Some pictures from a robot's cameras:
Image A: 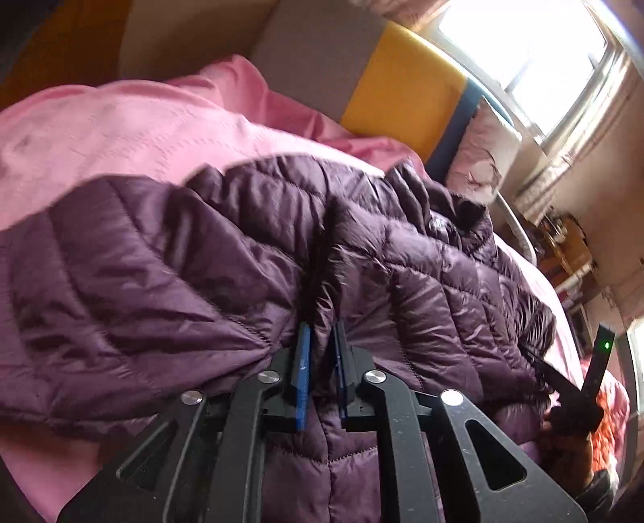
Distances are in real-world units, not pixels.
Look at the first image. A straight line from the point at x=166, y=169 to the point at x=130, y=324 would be 14.8cm long.
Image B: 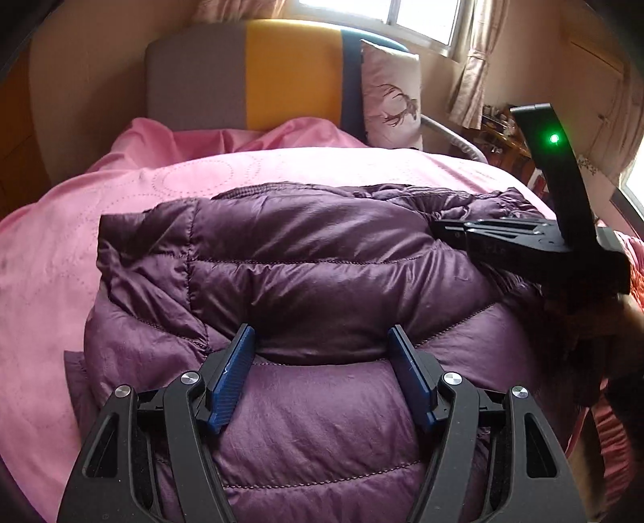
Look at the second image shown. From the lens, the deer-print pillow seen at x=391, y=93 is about 79.1cm away.
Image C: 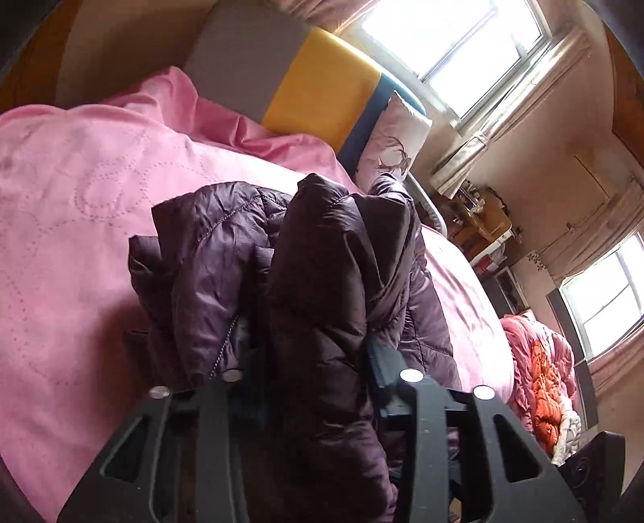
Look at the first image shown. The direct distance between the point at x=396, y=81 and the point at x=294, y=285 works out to 88.7cm.
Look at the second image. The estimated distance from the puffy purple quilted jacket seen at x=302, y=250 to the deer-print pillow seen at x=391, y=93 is 100.0cm.
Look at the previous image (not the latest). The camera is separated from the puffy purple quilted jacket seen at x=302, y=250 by 13.6cm.
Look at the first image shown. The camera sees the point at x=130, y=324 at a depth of 8.3cm.
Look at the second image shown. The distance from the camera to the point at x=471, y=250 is 14.6cm.
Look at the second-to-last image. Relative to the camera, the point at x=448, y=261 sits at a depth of 14.3cm.
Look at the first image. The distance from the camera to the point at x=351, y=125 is 76.5cm.
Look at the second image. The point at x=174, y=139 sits 66.2cm from the camera.
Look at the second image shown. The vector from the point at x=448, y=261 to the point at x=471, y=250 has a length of 2.2cm.
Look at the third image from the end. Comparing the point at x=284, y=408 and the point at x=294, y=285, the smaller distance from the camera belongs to the point at x=284, y=408.
